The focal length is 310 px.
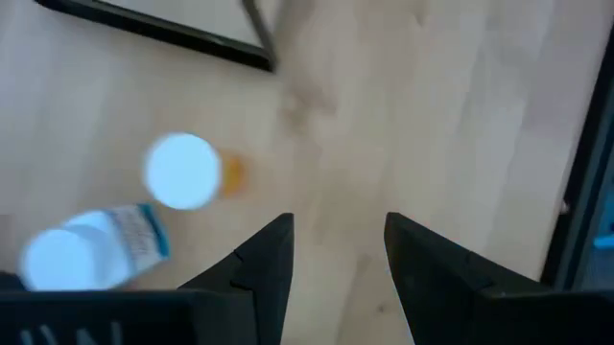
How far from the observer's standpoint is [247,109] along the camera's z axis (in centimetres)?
25.0

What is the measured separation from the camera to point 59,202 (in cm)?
25.5

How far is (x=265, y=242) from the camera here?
3.16 inches

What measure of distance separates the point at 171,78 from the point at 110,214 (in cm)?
11.8

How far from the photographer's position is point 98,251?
17.2cm

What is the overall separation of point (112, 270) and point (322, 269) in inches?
5.69

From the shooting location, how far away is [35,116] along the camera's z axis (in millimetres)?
255

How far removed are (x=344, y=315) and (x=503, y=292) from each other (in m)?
0.21

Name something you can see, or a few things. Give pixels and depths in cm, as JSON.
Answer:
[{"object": "white cap", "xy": [182, 171], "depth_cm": 18.3}, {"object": "blue label", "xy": [144, 236], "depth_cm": 21.8}]

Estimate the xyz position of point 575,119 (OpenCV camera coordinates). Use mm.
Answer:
(211, -45, 244)

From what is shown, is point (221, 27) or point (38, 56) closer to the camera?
point (221, 27)

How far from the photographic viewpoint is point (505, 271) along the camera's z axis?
0.06 meters

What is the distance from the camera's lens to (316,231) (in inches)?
9.79

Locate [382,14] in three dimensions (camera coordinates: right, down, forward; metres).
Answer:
(0.058, -0.129, 0.247)

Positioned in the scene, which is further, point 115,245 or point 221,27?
point 221,27

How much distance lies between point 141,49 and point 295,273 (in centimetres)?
22.3

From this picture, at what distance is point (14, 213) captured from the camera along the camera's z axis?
0.26 meters

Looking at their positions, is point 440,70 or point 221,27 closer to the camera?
point 221,27
